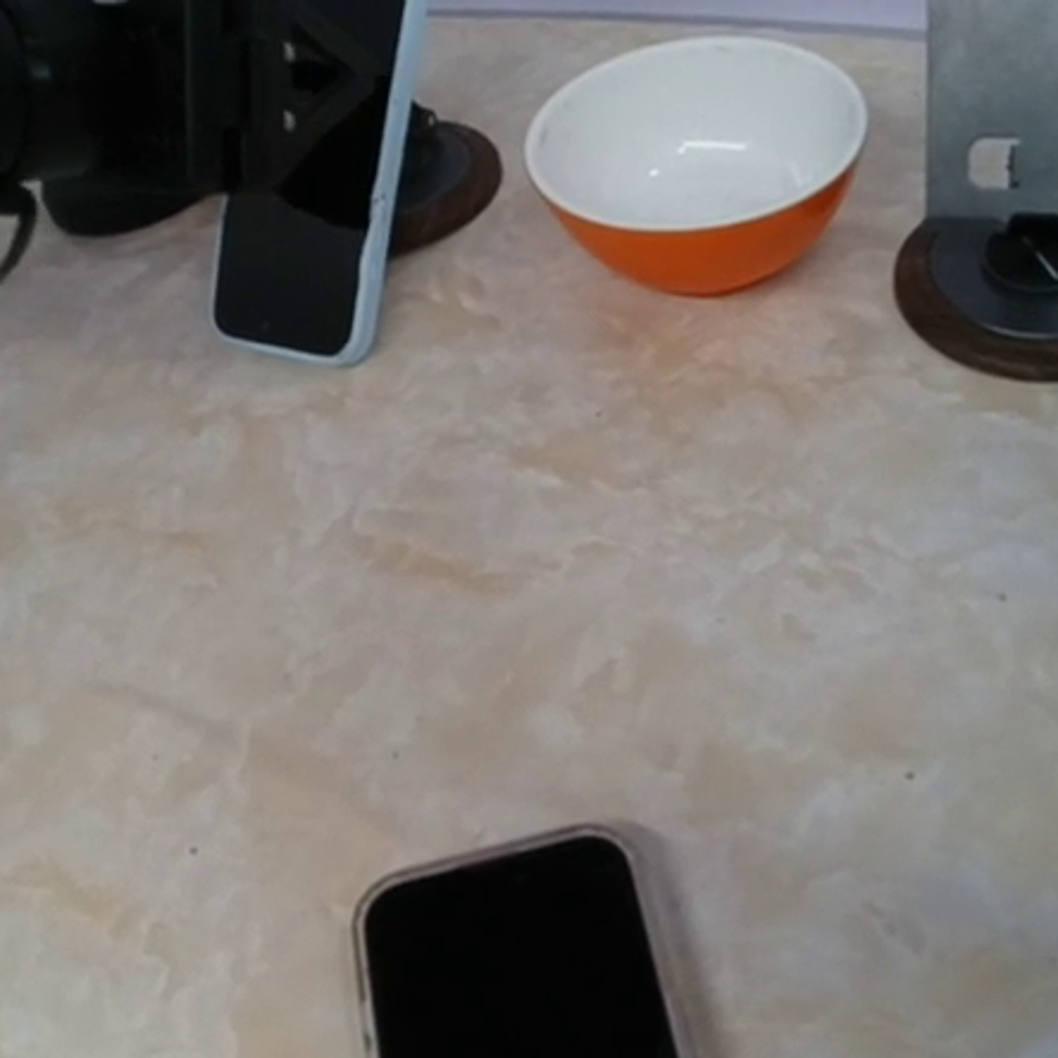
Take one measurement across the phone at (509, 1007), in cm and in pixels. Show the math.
Physical size: about 7.3 cm
Edges: (366, 1032), (662, 981)
Apparent size = sqrt((662 - 366)^2 + (1032 - 981)^2) = 300 px
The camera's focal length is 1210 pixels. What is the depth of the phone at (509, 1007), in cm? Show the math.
Depth = focal length * physical size / apparent size = 1210 * 7.3 / 300 = 29.4 cm
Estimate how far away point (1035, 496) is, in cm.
33.5
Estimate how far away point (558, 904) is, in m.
0.292
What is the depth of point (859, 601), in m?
0.332
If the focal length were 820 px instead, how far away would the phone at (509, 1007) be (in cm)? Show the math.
Depth = focal length * physical size / apparent size = 820 * 7.3 / 300 = 20.0 cm
